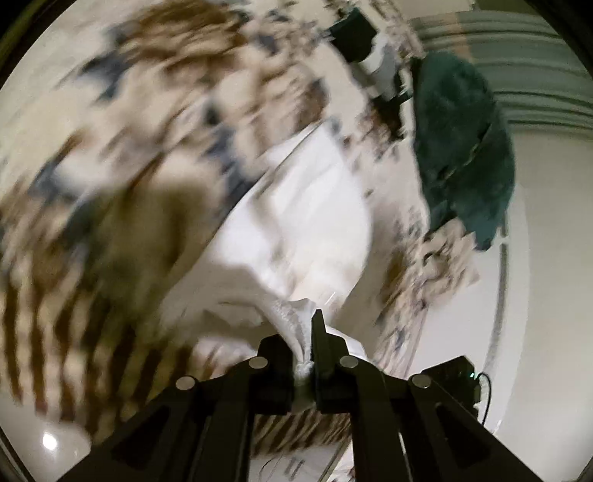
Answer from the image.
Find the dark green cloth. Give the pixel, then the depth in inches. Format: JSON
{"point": [463, 146], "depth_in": 24.0}
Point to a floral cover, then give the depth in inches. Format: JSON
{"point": [163, 88], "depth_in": 5.7}
